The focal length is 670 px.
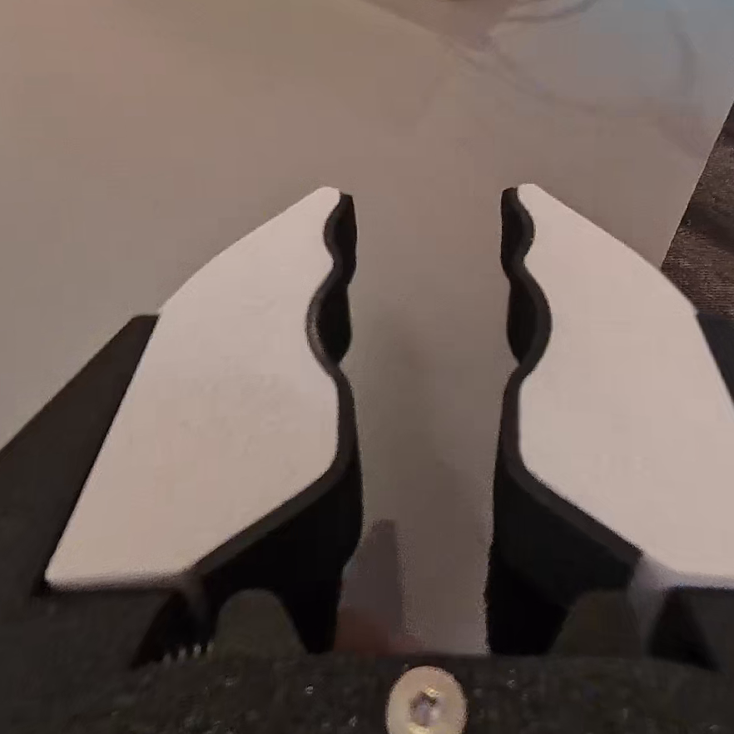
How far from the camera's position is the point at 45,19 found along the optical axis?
297 millimetres

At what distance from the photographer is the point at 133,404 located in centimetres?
8.4

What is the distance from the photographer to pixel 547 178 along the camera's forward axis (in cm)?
27.9

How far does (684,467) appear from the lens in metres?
0.07

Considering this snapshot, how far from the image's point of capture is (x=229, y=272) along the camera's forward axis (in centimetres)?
10.2

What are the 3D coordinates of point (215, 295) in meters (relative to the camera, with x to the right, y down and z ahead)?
(-0.021, -0.012, 0.098)

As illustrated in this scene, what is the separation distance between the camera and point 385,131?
0.930 ft

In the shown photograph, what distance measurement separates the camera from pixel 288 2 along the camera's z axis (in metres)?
0.32

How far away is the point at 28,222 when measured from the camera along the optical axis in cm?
24.3

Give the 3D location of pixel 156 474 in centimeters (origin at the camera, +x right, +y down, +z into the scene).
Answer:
(-2.2, 1.0, 7.7)

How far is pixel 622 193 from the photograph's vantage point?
27.9 cm

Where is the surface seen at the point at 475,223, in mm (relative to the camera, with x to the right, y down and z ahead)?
(45, -61, 263)
